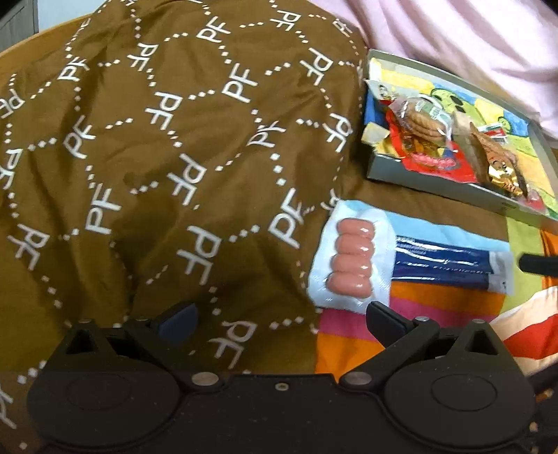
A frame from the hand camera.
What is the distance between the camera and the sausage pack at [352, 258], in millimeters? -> approximately 194 millimeters
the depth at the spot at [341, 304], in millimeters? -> approximately 192 millimeters
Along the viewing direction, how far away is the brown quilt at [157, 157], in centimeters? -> approximately 16.8 centimeters
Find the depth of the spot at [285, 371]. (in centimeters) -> approximately 15.1 centimeters
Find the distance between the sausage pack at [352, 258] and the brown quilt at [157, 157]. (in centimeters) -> approximately 16.5 centimeters
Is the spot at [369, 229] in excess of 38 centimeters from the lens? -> no
